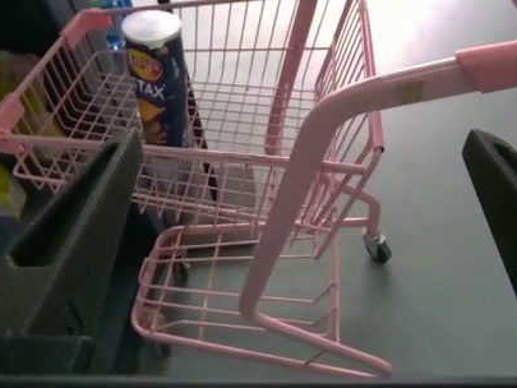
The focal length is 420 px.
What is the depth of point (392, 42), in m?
1.889
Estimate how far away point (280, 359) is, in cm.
89.1
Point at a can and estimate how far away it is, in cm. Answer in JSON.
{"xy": [151, 26], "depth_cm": 48.9}
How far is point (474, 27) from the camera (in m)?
1.922
